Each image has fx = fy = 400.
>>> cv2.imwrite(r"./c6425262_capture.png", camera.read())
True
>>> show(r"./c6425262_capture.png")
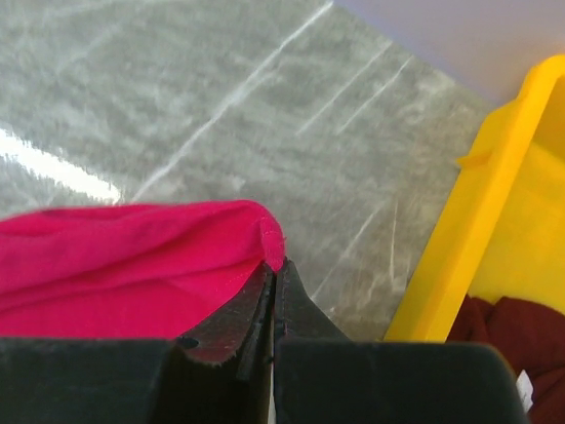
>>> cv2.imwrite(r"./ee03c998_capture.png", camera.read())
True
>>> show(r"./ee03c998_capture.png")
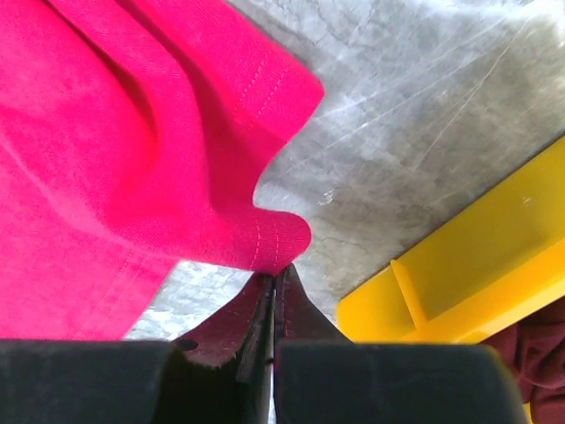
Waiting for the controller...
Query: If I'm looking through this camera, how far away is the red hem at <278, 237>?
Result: 6.0 inches
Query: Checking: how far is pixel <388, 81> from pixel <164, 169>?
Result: 3.5 inches
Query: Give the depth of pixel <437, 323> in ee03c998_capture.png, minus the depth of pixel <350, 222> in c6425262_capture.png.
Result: -4.0 inches
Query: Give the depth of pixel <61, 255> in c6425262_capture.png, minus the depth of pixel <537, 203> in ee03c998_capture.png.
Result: 2.0 inches
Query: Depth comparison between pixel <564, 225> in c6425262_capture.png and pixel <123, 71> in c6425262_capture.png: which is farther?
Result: pixel <564, 225> in c6425262_capture.png
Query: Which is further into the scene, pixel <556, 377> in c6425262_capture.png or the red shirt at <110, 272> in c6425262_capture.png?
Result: pixel <556, 377> in c6425262_capture.png
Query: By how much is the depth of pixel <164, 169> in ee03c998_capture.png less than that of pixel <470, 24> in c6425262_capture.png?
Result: 3.2 inches
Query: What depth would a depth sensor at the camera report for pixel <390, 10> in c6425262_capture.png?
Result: 9.8 inches
